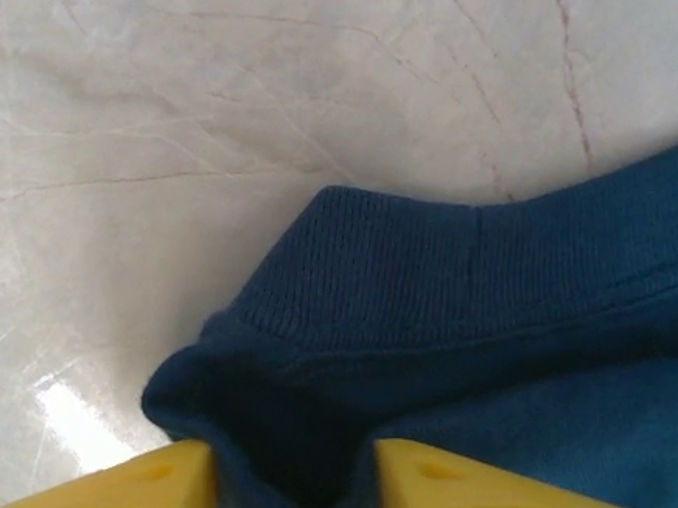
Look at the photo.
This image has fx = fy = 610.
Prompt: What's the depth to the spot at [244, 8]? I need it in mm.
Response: The camera is 86 mm from the spot at [244, 8].

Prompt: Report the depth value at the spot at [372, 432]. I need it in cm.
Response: Somewhere near 9.9 cm.

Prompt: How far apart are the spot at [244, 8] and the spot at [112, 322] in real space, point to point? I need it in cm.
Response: I get 5.3 cm.

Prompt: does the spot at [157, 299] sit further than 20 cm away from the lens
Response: No.

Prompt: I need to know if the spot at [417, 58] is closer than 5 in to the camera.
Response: Yes.

